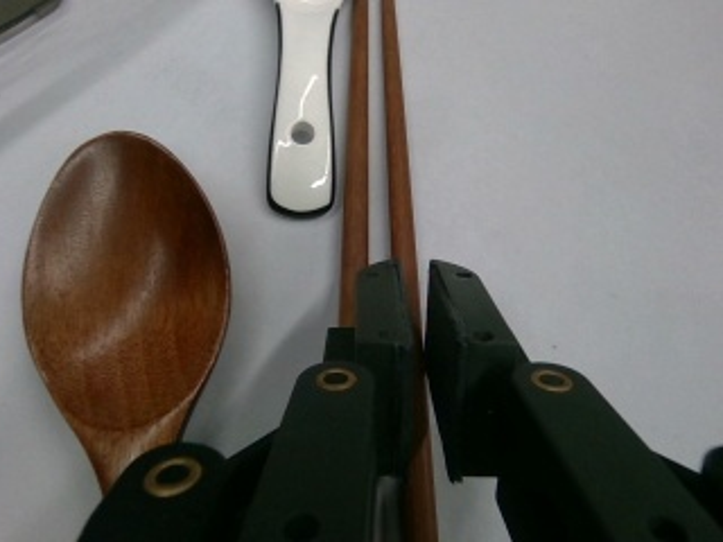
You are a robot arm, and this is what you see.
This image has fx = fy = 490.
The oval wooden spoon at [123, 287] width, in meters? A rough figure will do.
around 0.04 meters
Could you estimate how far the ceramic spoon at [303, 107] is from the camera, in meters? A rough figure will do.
around 0.13 meters
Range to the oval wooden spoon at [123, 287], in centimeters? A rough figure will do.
around 10 centimeters
